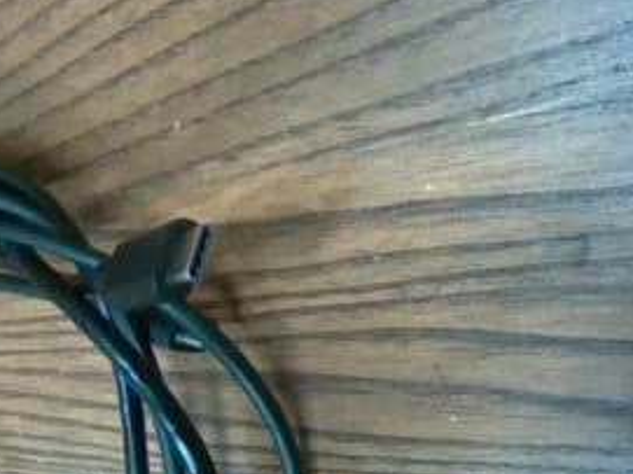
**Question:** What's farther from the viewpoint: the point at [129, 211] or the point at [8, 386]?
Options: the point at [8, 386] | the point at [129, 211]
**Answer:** the point at [8, 386]

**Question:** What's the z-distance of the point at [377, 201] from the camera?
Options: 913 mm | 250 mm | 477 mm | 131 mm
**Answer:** 131 mm

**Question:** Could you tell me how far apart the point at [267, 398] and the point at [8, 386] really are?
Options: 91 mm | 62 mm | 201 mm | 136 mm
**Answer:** 91 mm

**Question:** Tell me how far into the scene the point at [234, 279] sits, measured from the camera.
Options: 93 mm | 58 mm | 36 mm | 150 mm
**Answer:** 150 mm

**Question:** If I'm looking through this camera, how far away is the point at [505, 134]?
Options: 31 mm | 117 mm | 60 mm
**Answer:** 117 mm

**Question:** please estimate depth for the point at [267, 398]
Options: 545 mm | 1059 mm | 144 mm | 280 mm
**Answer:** 144 mm

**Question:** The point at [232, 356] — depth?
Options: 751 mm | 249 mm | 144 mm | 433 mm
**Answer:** 144 mm

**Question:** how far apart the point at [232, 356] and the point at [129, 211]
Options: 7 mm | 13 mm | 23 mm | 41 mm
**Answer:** 41 mm

